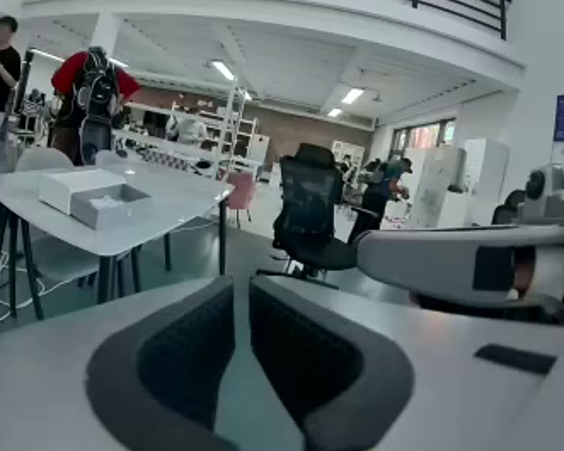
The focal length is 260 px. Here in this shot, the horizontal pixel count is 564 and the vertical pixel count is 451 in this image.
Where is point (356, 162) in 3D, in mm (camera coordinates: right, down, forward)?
(1717, -1360, 5678)

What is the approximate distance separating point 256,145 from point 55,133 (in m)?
4.476

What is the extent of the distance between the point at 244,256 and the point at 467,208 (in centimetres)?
248.7

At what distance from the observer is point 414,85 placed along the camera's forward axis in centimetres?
388.5

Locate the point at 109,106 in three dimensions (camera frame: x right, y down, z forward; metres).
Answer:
(-1.372, -0.898, 1.607)

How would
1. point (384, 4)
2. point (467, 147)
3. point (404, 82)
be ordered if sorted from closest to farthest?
point (384, 4)
point (467, 147)
point (404, 82)

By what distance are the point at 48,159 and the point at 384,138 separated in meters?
6.029

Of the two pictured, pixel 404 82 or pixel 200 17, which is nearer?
pixel 200 17

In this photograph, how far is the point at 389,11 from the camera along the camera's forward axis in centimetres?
202.5

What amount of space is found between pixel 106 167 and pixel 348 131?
5.365m

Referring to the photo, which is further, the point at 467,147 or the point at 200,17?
the point at 467,147

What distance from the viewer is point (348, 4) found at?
2.016 m

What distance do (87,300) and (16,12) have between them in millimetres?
5276

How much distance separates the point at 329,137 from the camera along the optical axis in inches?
221.72

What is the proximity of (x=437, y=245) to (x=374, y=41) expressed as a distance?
295.3cm

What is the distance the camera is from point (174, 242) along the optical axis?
221.5cm

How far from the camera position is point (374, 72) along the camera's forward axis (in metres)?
3.694

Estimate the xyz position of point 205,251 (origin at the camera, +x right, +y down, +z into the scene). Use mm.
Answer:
(-670, 244, 2267)

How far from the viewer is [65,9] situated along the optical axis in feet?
6.854

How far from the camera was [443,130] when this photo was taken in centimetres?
436.5

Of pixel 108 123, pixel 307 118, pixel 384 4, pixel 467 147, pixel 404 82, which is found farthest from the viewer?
pixel 307 118

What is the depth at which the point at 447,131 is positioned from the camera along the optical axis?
4.242 m

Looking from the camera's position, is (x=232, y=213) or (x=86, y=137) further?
(x=232, y=213)
